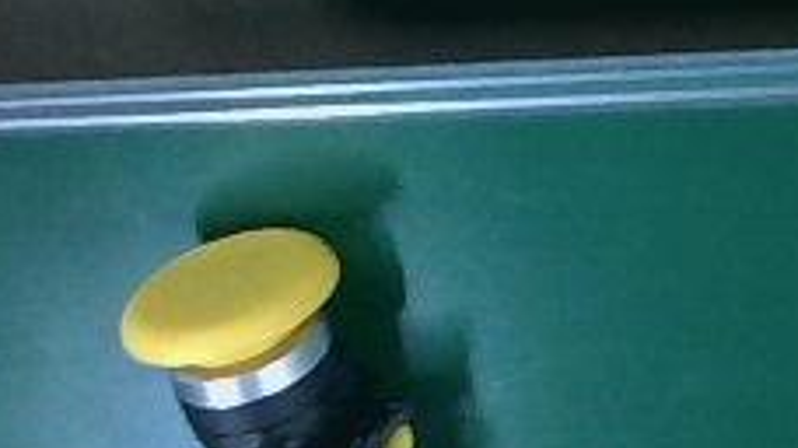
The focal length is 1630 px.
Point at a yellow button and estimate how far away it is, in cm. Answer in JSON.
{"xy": [215, 309], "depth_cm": 25.8}
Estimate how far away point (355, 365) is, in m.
0.27
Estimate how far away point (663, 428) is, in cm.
26.5
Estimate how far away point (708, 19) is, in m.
0.31
